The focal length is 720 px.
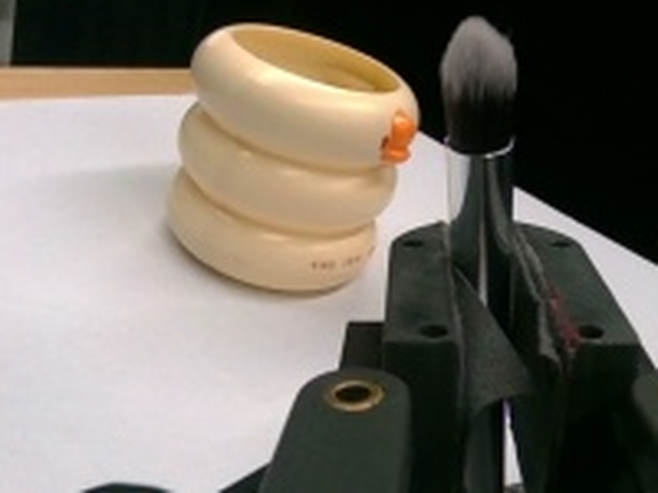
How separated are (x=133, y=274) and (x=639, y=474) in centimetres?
27.6

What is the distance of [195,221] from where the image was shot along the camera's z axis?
1.056 ft

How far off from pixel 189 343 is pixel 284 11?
1.046 meters

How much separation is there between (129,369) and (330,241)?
0.337ft

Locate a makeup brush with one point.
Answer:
[475,70]

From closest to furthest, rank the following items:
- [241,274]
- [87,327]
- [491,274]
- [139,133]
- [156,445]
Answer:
[491,274]
[156,445]
[87,327]
[241,274]
[139,133]

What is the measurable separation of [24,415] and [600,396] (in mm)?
205

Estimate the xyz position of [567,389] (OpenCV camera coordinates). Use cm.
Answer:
(2.7, 1.6, 7.8)

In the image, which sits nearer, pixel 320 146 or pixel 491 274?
pixel 491 274

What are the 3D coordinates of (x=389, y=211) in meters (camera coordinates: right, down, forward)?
(0.039, -0.022, 0.447)

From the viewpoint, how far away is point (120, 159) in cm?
41.2

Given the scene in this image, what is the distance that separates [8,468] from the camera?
217 millimetres

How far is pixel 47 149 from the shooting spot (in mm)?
401

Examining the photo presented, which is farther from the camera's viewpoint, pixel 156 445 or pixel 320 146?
pixel 320 146

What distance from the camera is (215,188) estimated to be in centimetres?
31.0

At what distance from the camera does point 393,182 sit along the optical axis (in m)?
0.330

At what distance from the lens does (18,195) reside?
13.79 inches

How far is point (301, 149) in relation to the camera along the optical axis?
0.293 metres
